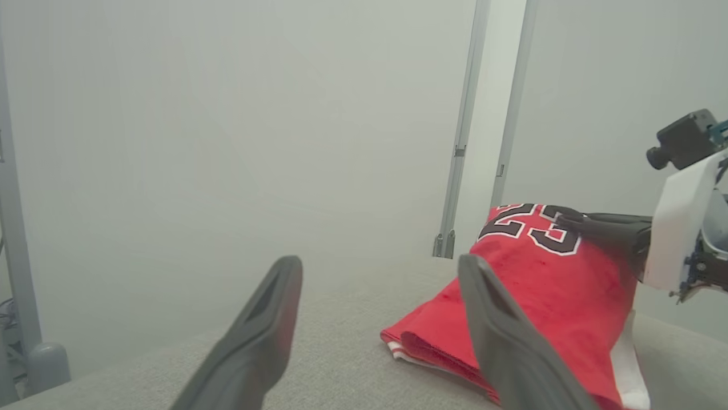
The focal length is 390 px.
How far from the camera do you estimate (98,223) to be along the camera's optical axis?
0.494 metres

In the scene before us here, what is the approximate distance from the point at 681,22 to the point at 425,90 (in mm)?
501

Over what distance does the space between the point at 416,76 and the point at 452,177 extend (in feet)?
0.998

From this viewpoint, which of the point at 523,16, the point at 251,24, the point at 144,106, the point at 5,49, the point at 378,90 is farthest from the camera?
the point at 523,16

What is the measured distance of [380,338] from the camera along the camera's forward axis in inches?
13.34

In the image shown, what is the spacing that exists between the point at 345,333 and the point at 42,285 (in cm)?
38.0

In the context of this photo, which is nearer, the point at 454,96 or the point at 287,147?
the point at 287,147

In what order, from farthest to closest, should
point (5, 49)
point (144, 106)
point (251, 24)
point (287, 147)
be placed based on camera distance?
point (287, 147) > point (251, 24) > point (144, 106) > point (5, 49)

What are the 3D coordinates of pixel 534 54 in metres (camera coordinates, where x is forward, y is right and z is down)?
(0.896, 0.387, -0.342)

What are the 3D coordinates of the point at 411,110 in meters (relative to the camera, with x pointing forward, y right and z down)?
(0.898, 0.107, -0.209)

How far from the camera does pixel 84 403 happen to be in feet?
0.767

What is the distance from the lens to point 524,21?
90.3cm

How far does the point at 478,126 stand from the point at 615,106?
33.4 cm

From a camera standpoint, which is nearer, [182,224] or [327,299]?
[327,299]

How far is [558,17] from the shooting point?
0.855 meters

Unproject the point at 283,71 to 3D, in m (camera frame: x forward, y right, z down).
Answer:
(0.650, -0.126, -0.210)

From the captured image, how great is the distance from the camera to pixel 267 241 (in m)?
0.692

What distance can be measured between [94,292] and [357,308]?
0.354 metres

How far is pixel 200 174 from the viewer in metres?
0.582

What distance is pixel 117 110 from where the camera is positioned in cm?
49.1

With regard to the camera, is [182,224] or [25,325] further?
[182,224]

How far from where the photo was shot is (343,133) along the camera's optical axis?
2.520 feet

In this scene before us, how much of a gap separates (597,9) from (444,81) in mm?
344
